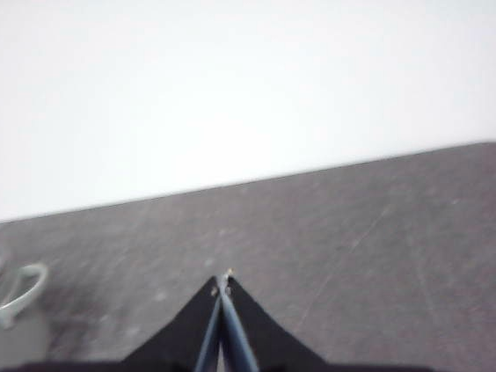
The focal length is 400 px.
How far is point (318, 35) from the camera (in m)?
0.672
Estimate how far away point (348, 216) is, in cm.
60.7
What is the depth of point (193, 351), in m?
0.083
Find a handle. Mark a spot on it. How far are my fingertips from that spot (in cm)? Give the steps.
Where the fingertips would meet: pixel (221, 286), depth ~ 13.4 cm
Handle: pixel (10, 307), depth ~ 36.5 cm
Forward = object depth - fingertip depth = 36.5 - 13.4 = 23.1 cm
Right of the fingertips ~ -19.4 cm
Down from the fingertips ~ 6.4 cm
Total distance = sqrt(forward**2 + right**2 + down**2) = sqrt(23.1**2 + (-19.4)**2 + 6.4**2) = 30.8 cm
